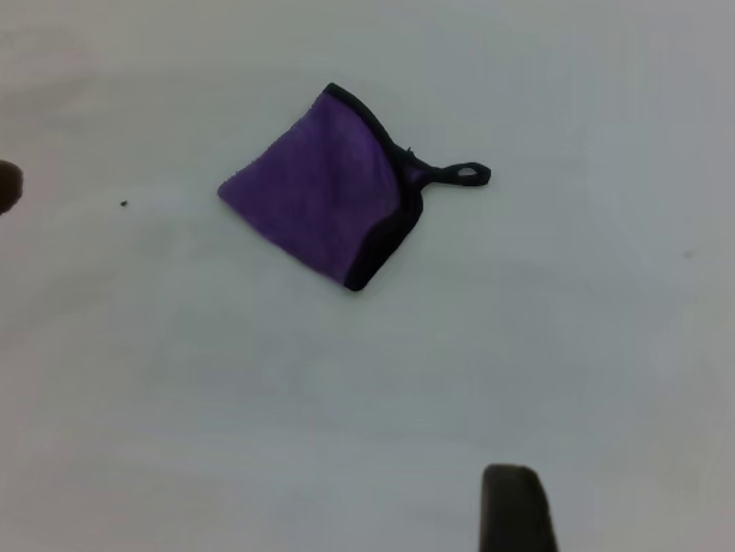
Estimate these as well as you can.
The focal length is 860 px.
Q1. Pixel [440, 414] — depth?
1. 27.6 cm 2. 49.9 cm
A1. 2

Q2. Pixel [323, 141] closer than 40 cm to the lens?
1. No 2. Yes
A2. 1

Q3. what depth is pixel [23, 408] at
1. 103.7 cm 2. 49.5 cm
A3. 2

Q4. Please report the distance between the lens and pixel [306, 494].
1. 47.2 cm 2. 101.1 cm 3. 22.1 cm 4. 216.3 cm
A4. 1

